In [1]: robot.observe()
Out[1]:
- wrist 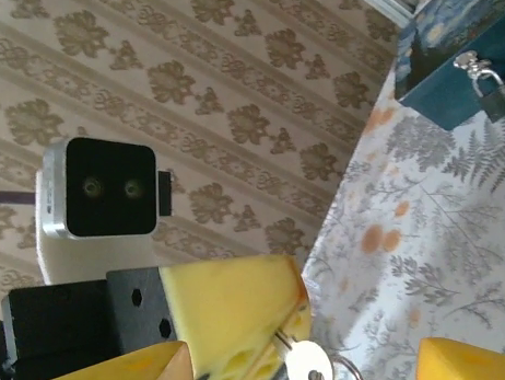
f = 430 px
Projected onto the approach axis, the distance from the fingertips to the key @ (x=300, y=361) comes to 2.2 centimetres.
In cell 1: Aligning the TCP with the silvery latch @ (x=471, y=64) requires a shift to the right.
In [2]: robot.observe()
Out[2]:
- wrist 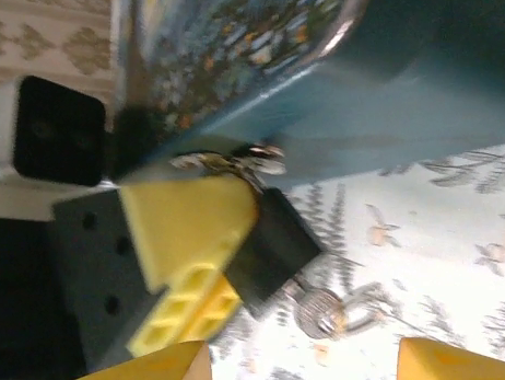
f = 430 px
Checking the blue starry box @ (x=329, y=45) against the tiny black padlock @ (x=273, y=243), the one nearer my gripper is the tiny black padlock.
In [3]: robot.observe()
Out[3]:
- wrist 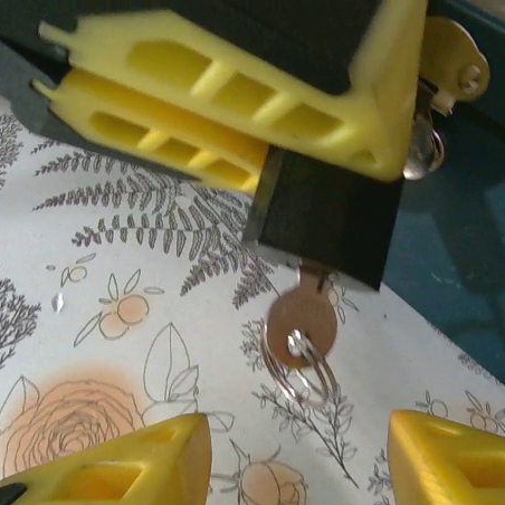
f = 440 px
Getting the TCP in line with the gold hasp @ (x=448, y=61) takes 2.9 centimetres to the right and 7.2 centimetres up.
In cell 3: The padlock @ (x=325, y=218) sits 4.7 centimetres from the gripper's fingertips.
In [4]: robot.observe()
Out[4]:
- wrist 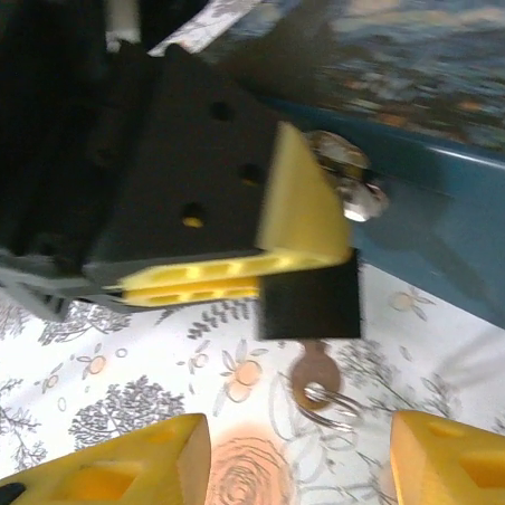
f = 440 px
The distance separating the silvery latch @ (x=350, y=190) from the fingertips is 7.1 centimetres.
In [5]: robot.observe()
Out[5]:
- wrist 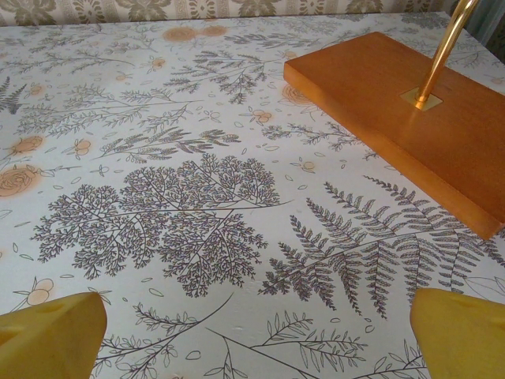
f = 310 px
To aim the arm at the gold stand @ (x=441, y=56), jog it 13.3 centimetres to the right and 6.6 centimetres up.
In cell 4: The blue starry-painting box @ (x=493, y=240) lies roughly 7.0 centimetres from the fingertips.
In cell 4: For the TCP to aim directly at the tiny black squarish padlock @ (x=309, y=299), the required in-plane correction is 0.3 centimetres to the right and 1.1 centimetres up.
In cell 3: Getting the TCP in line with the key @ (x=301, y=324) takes 0.0 centimetres to the right and 2.6 centimetres up.
